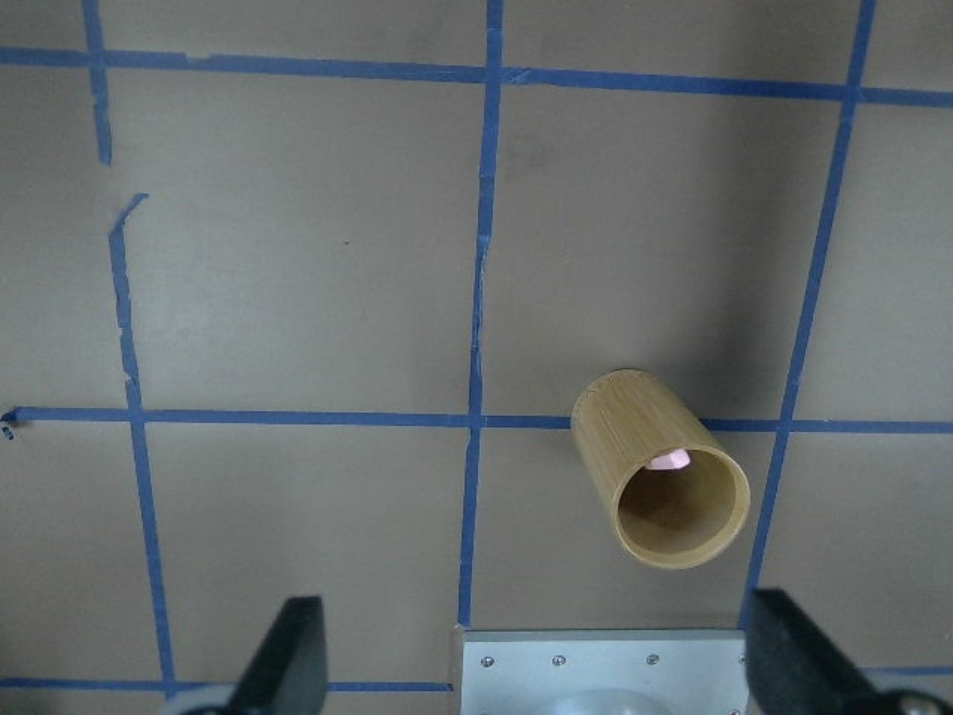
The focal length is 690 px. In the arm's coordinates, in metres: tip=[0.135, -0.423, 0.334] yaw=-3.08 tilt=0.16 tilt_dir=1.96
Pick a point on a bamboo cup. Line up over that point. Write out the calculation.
Bamboo cup: at (676, 517)
Where the gripper would land: (471, 314)
Gap right in the picture ~ 0.127 m
Gap up in the picture ~ -0.121 m
Picture right, in the arm's axes = (cos(yaw), sin(yaw)) = (cos(-3.08), sin(-3.08)) = (-0.998, -0.062)
Picture up, in the arm's axes = (-sin(yaw), cos(yaw)) = (0.062, -0.998)
Move = gap right * picture right + gap up * picture up = 0.127 * (-0.998, -0.062) + (-0.121) * (0.062, -0.998) = (-0.134, 0.113) m
New position = tip + move = (0.135, -0.423) + (-0.134, 0.113) = (0.001, -0.310) m
Length of the move = sqrt((-0.134)**2 + 0.113**2) = 0.175 m
Lined up to begin with (within 0.02 m)? 0.175 >= 0.02, so no
